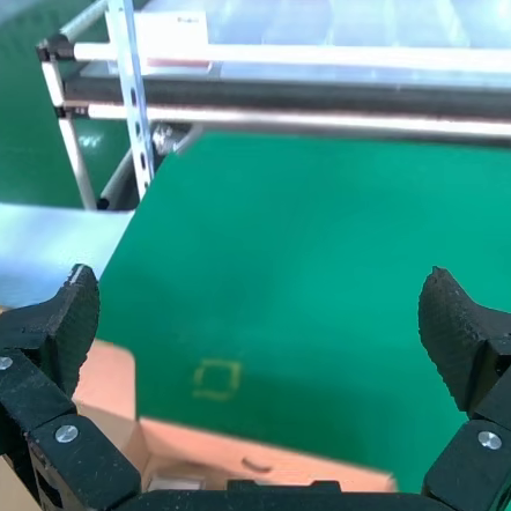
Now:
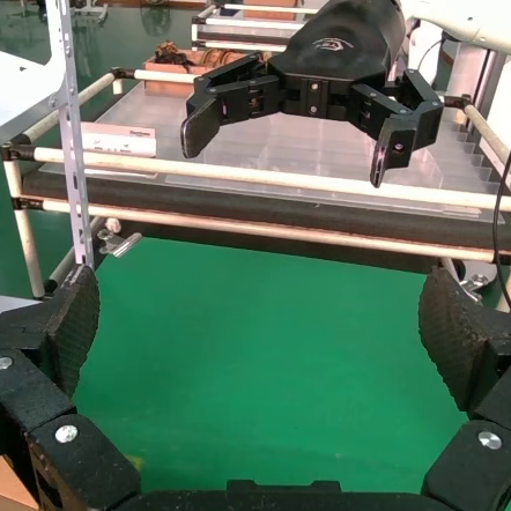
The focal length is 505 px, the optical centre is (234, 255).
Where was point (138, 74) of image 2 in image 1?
out of view
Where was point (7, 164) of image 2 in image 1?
[46, 66]
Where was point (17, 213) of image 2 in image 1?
[62, 123]
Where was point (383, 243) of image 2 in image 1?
[476, 126]
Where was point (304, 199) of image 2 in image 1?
[381, 82]
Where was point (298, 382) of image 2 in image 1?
[411, 274]
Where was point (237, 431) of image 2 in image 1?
[348, 331]
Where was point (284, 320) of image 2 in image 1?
[383, 209]
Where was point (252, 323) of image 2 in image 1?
[346, 213]
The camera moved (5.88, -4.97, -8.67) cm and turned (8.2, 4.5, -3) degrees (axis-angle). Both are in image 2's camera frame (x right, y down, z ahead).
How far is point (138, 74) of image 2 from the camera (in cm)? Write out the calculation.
Same point in image 1: out of view, so can't triangulate
Estimated depth ≈ 152.8 cm
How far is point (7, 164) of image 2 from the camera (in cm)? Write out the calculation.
Same point in image 1: (46, 66)
Lens distortion: small
Without the rotation = (46, 66) rotated by (-8.2, -4.5, 3) degrees = (17, 130)
Parallax in y = 130 - 164 = -34 px
Pixels from centre = 130 - 255 = -125 px
Depth = (focal length × move down - pixels from centre × move ahead) / parallax = (505 × (-4.97) - (-125) × (-8.67)) / (-34) = (-2509.85 - 1083.75) / (-34) = -3593.6 / (-34) = 105.7 cm
